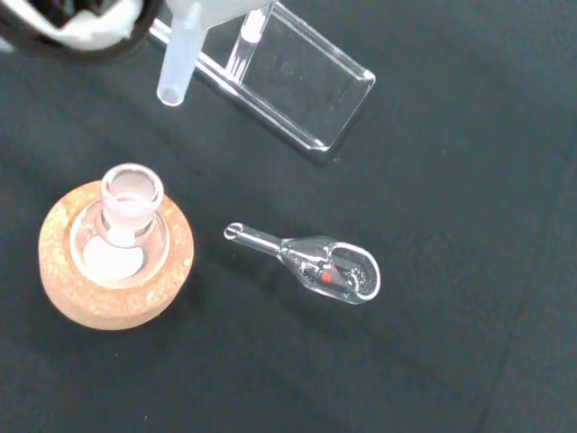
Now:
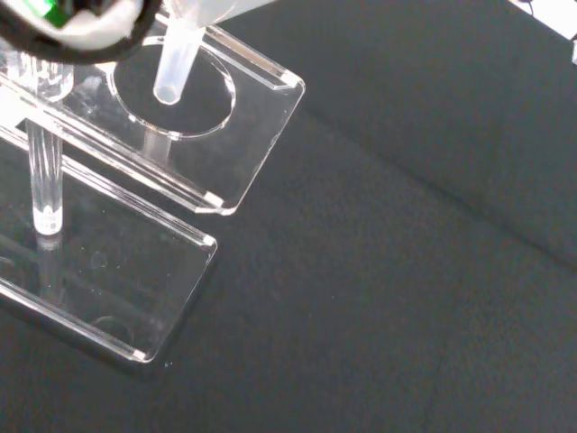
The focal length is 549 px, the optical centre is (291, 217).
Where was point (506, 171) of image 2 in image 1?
out of view
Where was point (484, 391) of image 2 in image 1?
out of view
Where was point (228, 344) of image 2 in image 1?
[382, 156]
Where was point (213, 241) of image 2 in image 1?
[371, 76]
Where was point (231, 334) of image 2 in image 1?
[384, 149]
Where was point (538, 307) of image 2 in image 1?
out of view
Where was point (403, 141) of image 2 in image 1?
[526, 37]
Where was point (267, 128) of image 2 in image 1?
out of view
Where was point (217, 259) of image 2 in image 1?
[374, 91]
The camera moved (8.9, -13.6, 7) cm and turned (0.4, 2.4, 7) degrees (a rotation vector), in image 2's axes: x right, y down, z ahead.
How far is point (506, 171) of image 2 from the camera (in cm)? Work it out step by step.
Same point in image 1: out of view, so can't triangulate
Depth by eye ≈ 54.2 cm
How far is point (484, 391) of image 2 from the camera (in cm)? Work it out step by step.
Same point in image 1: out of view, so can't triangulate
Depth by eye ≈ 41.9 cm
